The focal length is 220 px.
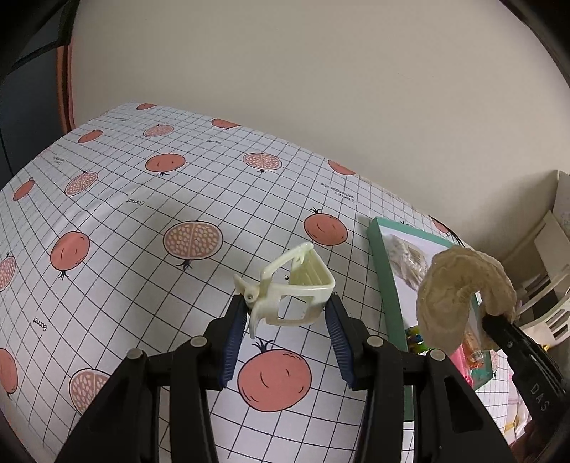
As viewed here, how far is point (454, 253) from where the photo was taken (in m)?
0.139

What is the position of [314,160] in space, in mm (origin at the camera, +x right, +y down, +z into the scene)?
(63, -176, 427)

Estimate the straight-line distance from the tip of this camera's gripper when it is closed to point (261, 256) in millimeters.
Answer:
127

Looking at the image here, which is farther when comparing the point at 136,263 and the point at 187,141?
the point at 187,141

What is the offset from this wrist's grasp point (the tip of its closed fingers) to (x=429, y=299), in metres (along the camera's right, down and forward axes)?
(0.110, 0.006, 0.005)

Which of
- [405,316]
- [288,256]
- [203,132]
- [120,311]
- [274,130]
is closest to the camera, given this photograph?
[288,256]

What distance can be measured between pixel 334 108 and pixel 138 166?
406mm

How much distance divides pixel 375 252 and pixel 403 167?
0.901 feet

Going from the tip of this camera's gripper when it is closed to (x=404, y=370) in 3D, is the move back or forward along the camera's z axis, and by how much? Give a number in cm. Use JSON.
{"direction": "back", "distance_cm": 6.9}

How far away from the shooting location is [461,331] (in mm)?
106

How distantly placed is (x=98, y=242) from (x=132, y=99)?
2.060ft

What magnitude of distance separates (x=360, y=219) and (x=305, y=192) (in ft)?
0.338

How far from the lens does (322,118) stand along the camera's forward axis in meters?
0.420

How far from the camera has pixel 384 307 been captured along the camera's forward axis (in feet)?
0.824

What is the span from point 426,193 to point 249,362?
0.526 meters

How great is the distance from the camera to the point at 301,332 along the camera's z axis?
0.687ft

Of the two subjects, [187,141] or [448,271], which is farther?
[187,141]

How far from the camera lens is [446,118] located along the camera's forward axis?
317mm

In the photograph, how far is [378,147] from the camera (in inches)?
16.63

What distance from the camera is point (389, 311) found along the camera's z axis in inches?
9.37

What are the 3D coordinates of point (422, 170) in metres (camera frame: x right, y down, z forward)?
(0.325, -0.177, 0.418)

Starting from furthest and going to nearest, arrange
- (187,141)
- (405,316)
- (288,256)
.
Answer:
(187,141) → (405,316) → (288,256)

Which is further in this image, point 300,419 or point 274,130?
point 274,130

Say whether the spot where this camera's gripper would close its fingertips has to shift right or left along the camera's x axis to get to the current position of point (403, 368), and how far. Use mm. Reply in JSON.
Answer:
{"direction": "right", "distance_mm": 44}

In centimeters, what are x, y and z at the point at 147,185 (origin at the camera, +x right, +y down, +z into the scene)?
(-20.1, -8.9, 26.8)

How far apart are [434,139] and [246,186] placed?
421mm

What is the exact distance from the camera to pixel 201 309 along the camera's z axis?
0.642 ft
